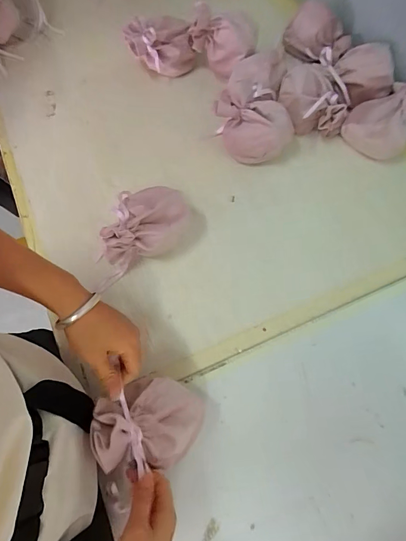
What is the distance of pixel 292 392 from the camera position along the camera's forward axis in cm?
43.6

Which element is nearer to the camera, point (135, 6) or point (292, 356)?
point (292, 356)

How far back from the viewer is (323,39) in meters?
0.65

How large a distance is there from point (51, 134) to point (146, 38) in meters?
0.24

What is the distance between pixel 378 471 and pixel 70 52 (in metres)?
0.88

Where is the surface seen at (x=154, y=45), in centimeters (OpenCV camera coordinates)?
(-8.5, -39.7, 60.9)

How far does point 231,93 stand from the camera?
53.2 centimetres

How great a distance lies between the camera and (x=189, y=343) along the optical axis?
0.47 m

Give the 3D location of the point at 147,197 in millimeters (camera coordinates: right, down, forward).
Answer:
(-80, -104, 486)

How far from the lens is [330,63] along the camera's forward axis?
612 mm

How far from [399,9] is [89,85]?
3.172 feet

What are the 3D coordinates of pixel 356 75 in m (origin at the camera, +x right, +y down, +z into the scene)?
(0.257, -0.324, 0.576)

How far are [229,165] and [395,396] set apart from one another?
42.6 cm

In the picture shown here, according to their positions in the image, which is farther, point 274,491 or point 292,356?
point 292,356

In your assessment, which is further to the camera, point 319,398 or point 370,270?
point 370,270

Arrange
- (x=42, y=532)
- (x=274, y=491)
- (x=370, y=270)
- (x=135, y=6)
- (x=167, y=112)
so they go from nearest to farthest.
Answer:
(x=42, y=532), (x=274, y=491), (x=370, y=270), (x=167, y=112), (x=135, y=6)

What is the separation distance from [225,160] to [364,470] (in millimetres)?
493

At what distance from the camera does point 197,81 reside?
26.22 inches

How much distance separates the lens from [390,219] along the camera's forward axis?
54.1 centimetres

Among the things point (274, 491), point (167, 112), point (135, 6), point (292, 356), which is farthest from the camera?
point (135, 6)

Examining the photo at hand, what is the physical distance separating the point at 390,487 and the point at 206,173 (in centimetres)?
51.3

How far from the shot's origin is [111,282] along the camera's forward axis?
0.51 meters

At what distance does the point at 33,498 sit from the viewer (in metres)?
0.26
